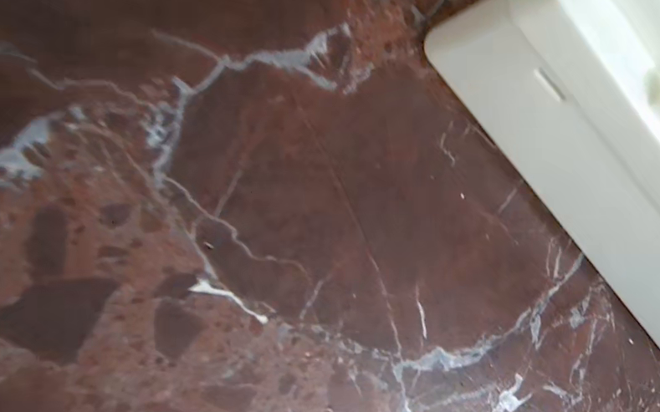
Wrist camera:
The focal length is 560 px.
**Question:** Please give distance of the point at (x=425, y=349) from the point at (x=445, y=138). Answer in centimetres.
**Answer:** 7.9 cm

**Question:** Distance of the point at (x=425, y=349) from the lens, in centimetres?
**Answer:** 22.2 cm

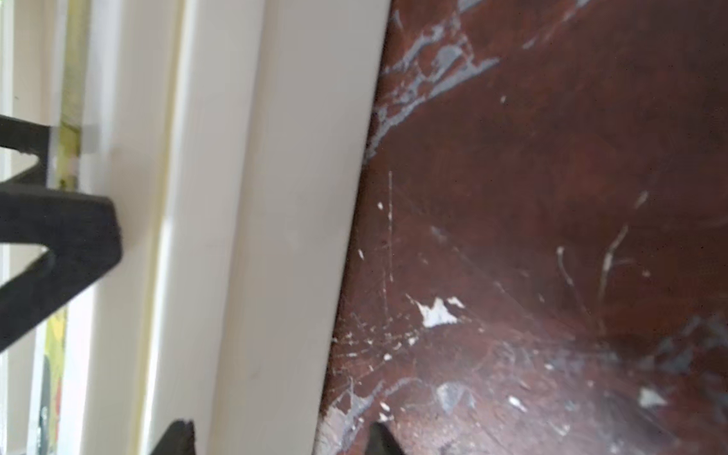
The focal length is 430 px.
**Question:** Please give distance of the point at (x=629, y=259) from the point at (x=148, y=220). Answer in centimetres.
**Answer:** 11.6 cm

**Question:** Distance of the point at (x=629, y=259) from the lens, in centimetres?
**Answer:** 11.6 cm

